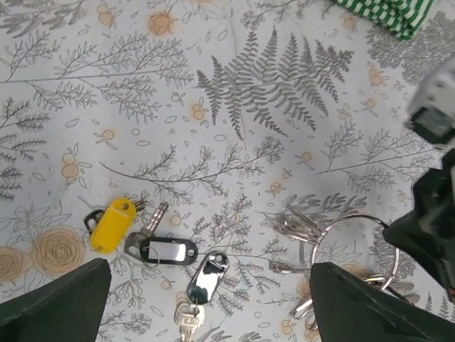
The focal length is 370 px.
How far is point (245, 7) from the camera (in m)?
0.33
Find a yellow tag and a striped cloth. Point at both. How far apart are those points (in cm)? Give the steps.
Yellow tag: at (108, 233), depth ≈ 29.6 cm
Striped cloth: at (400, 10), depth ≈ 33.8 cm
Difference across the image ≈ 32.9 cm
Depth difference = 33.8 - 29.6 = 4.2 cm
Distance = √(difference across the image² + depth difference²) = √(32.9² + 4.2²) = 33.2 cm
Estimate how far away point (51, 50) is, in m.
0.29
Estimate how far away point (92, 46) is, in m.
0.30
